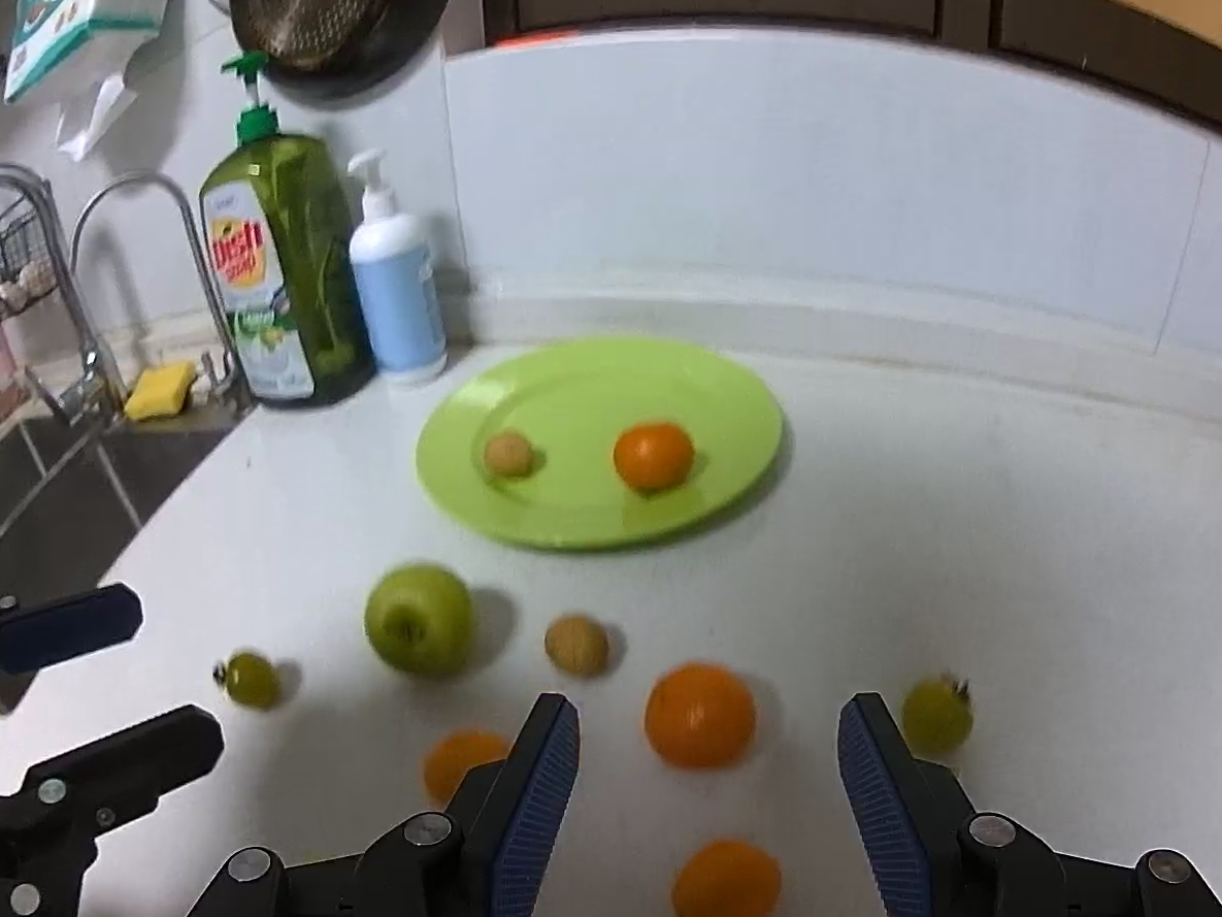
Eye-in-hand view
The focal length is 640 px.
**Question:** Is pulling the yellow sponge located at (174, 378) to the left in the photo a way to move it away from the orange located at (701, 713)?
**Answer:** yes

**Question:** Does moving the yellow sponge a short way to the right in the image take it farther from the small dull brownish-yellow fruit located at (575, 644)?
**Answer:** no

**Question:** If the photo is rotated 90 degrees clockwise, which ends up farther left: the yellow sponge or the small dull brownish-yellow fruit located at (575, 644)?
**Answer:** the small dull brownish-yellow fruit

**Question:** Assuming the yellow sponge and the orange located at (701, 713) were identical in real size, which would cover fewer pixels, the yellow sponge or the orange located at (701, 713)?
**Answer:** the yellow sponge

